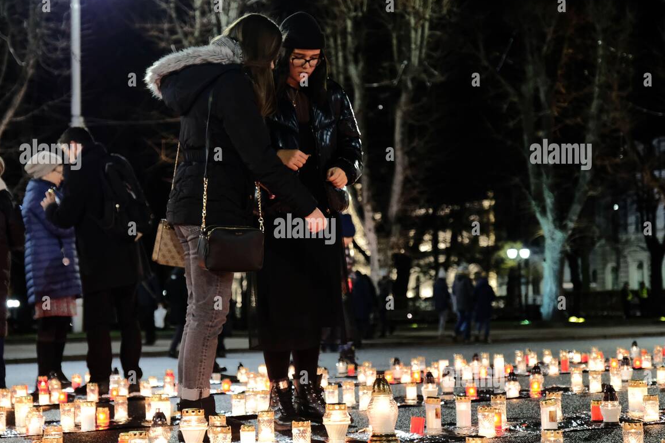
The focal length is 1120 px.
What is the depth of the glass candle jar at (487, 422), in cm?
615.2
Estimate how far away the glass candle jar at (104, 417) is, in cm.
713.7
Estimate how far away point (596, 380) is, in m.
9.00
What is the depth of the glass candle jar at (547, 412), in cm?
641.0
